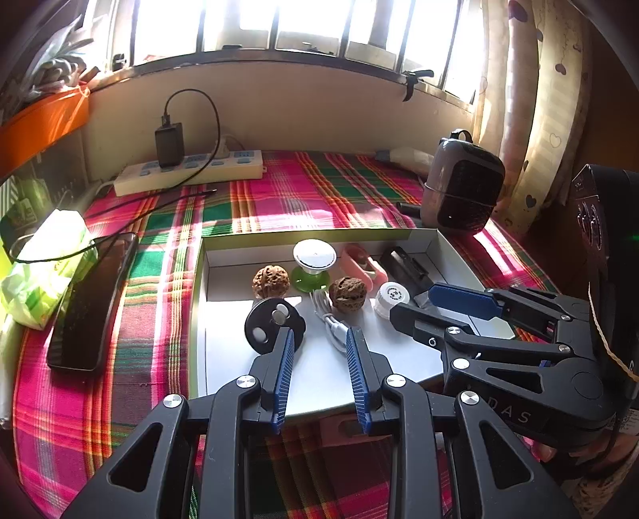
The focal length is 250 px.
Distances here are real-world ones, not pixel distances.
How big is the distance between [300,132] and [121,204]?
14.21 inches

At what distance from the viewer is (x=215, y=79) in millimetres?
315

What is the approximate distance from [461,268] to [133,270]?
0.326 metres

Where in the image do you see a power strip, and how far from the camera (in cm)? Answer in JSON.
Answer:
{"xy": [187, 171], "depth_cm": 30.9}

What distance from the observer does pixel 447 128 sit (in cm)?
50.5

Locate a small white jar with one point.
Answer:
[391, 298]

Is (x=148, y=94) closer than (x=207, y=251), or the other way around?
(x=207, y=251)

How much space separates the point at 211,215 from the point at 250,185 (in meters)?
0.092

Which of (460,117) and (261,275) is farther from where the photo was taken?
(460,117)

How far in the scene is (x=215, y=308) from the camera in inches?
7.03

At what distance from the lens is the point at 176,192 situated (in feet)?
0.999

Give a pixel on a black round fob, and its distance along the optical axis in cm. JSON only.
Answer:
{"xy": [267, 323], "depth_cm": 15.4}

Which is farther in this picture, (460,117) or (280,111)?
(460,117)

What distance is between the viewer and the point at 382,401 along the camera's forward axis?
0.241 ft

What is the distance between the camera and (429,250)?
0.263m

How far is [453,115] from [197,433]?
0.741 m

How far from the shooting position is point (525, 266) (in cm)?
31.0

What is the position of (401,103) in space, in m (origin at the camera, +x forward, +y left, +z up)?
(0.439, -0.186, 0.381)

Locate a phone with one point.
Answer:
(92, 303)

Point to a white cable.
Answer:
[329,315]

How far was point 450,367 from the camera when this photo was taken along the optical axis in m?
0.083

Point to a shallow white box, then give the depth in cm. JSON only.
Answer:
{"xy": [199, 303], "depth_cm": 15.9}

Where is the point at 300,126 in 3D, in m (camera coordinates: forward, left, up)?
(0.436, 0.037, 0.294)
